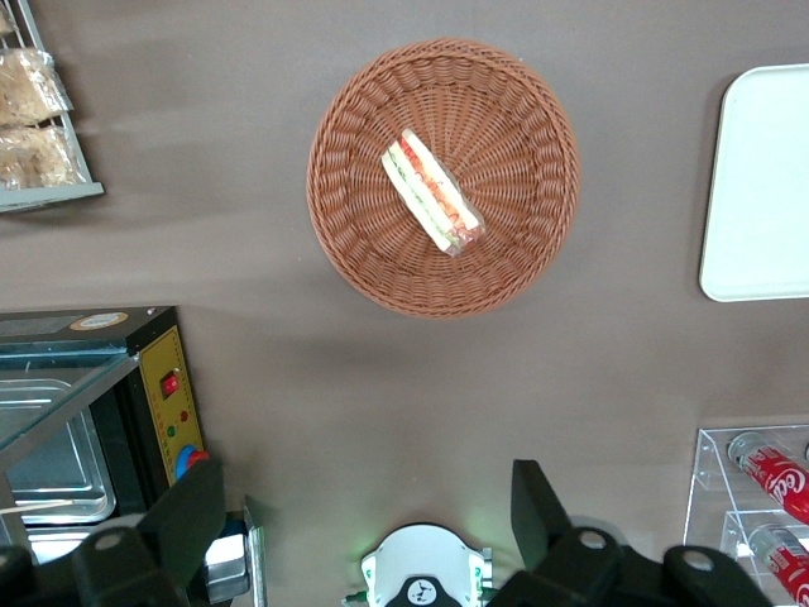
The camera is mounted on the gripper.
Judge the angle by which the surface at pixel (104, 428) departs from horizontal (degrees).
12

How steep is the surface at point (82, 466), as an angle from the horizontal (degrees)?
14

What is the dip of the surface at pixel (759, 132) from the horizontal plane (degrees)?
0

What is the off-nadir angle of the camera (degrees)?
18

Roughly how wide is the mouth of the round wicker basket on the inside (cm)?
27.4

